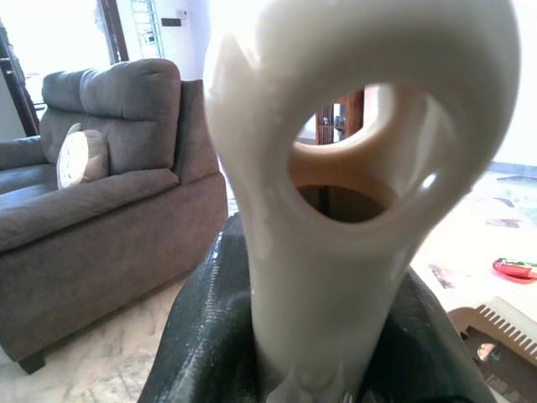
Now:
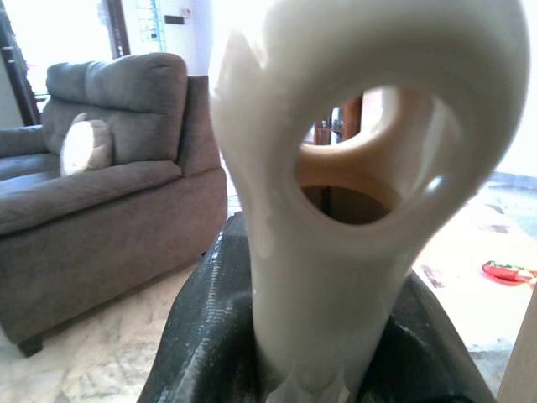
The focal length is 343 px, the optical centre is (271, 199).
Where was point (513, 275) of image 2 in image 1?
[526, 273]
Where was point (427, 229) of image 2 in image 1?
on the gripper
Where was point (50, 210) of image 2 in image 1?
[44, 226]
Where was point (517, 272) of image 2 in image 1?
[530, 269]
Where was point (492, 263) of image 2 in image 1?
[504, 260]
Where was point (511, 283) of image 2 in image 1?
[524, 281]
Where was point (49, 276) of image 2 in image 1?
[47, 292]
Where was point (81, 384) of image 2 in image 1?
[84, 401]
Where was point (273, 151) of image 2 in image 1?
moved
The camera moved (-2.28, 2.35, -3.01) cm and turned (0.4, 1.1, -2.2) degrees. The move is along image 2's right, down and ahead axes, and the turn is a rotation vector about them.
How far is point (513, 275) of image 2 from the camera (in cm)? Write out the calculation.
Same point in image 1: (526, 273)
Lens distortion: small
With the camera's turn undone = (526, 273) rotated by (-0.4, -1.1, 2.2) degrees = (513, 284)
Parallax in y = 284 - 275 = 9 px, too small to triangulate
Depth ~ 124.5 cm
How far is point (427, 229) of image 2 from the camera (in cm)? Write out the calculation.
Same point in image 1: it moves with the camera, so can't triangulate
Depth ~ 6.1 cm
